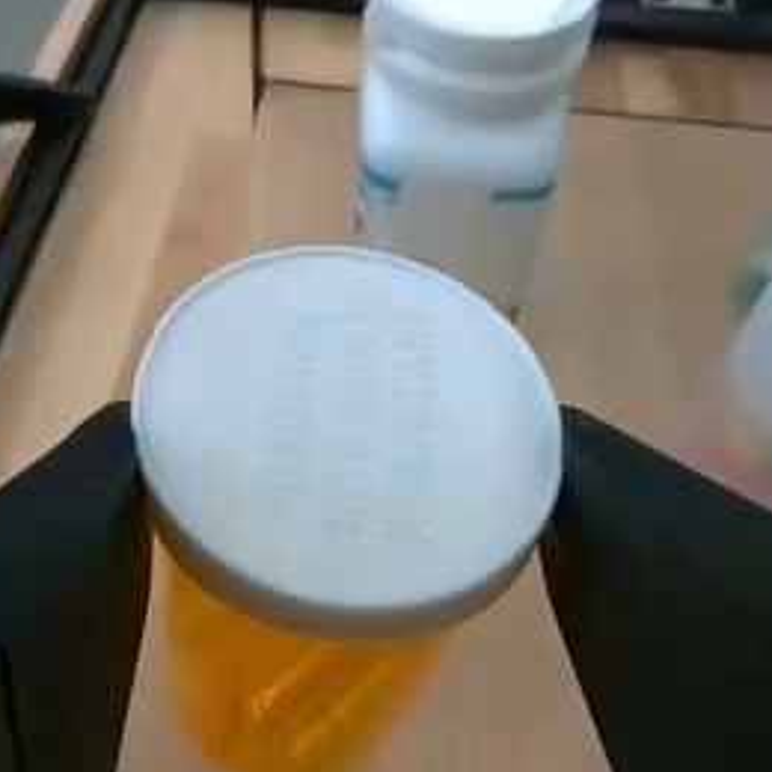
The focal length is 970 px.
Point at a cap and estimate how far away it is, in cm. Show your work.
Pixel: (345, 434)
Edges: (138, 443), (562, 443)
Span in the image = 562 - 138 = 424 px
Actual span ≈ 4.3 cm
Depth = focal length * actual span / span in the image = 970 * 4.3 / 424 = 9.8 cm
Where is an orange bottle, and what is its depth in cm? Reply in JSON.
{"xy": [337, 512], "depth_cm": 9.1}
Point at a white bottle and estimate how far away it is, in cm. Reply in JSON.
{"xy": [470, 90], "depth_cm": 16.0}
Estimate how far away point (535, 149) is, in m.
0.167
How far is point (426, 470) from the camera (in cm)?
9.4
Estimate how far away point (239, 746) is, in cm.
12.0
